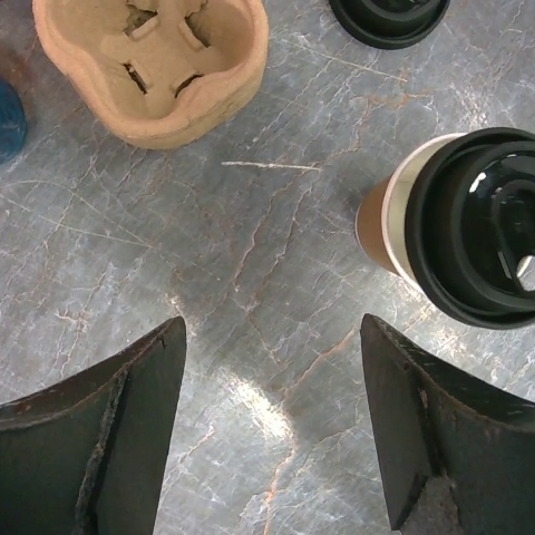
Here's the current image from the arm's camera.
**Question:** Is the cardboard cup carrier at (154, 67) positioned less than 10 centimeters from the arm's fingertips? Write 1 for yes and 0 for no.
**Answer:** 0

